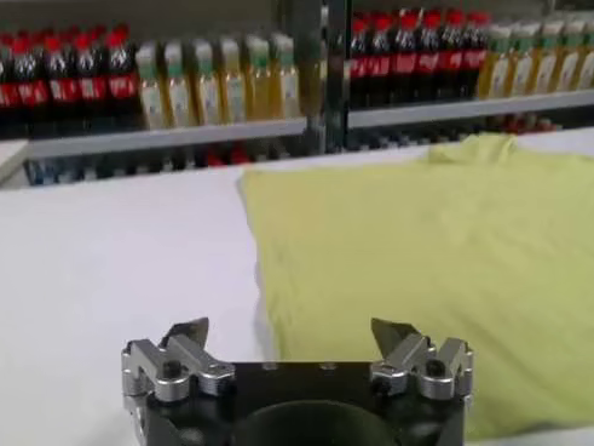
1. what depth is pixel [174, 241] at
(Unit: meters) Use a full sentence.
The depth of pixel [174, 241] is 0.368 m.
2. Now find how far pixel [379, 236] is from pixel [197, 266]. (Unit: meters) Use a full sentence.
The distance separating pixel [197, 266] and pixel [379, 236] is roughly 0.170 m.
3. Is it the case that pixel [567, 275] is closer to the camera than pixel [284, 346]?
nope
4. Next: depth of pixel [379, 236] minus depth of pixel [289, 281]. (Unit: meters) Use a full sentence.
The distance from the camera to pixel [379, 236] minus the distance to pixel [289, 281] comes out to 0.053 m.
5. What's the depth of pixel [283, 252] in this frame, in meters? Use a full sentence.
The camera sees pixel [283, 252] at a depth of 0.358 m.
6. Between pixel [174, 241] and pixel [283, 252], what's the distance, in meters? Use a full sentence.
The estimated distance from pixel [283, 252] to pixel [174, 241] is 0.104 m.
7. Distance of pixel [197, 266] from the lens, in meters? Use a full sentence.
The range from the camera to pixel [197, 266] is 0.339 m.
